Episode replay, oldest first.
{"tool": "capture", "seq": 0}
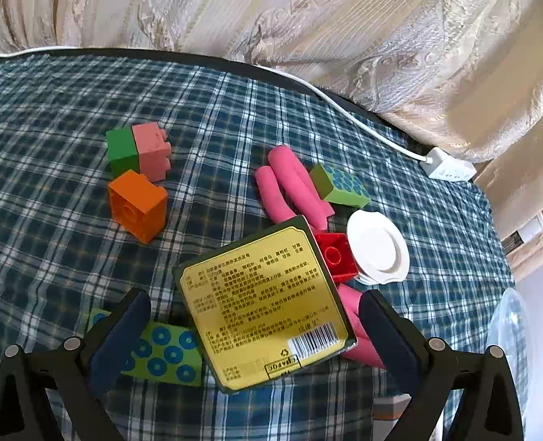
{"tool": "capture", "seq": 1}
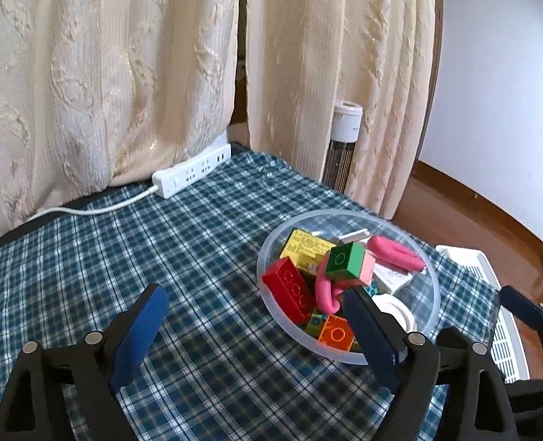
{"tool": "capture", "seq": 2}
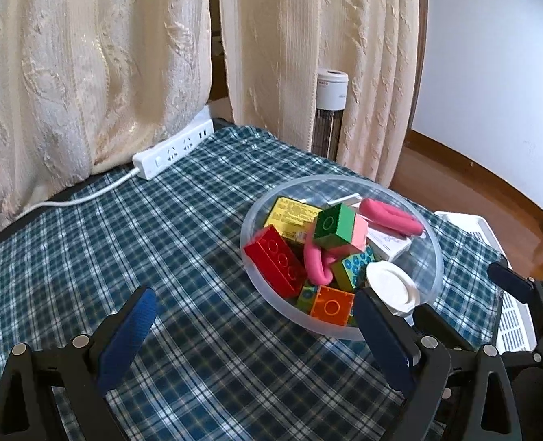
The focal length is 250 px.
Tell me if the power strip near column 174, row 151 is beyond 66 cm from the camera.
no

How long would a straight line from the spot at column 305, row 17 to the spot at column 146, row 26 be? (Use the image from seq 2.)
31.7 cm

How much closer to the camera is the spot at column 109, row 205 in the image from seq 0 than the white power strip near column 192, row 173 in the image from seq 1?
30.0 cm

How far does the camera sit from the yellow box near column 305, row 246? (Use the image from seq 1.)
29.1 cm

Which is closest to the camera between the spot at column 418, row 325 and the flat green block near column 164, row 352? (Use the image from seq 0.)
the flat green block near column 164, row 352

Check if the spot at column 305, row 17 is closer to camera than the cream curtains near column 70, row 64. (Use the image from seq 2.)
no

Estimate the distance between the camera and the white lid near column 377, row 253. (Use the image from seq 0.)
18.0 cm

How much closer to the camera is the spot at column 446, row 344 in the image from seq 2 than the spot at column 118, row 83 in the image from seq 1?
21.1 cm

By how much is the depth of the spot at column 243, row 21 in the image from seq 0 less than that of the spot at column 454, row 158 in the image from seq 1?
167.3 cm

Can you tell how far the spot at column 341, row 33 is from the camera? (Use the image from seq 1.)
41.6 cm

